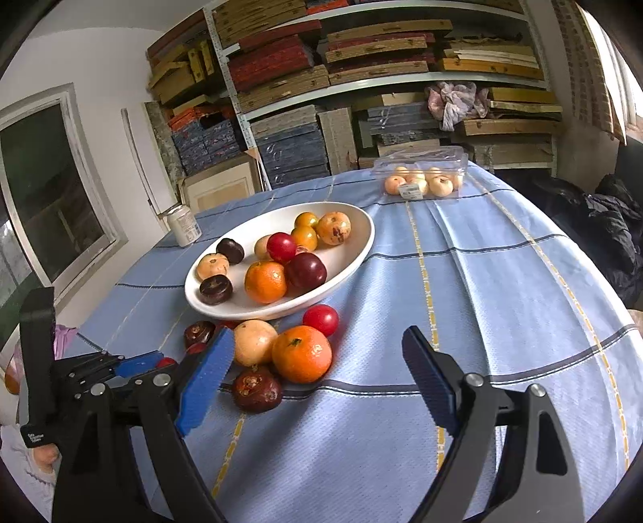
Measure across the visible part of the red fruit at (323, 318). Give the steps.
Actual span ≈ 3.0 cm
Edge pixels: (307, 310), (337, 326)
Span in the image = sqrt((337 - 307)^2 + (326 - 310)^2) = 34 px
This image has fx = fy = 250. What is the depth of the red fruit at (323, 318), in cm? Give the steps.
Depth = focal length * actual span / span in the image = 250 * 3.0 / 34 = 22.1 cm
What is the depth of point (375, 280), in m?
0.26
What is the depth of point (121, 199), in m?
1.11
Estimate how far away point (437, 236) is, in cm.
29.5
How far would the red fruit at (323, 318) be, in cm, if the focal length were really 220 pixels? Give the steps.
Depth = focal length * actual span / span in the image = 220 * 3.0 / 34 = 19.4 cm
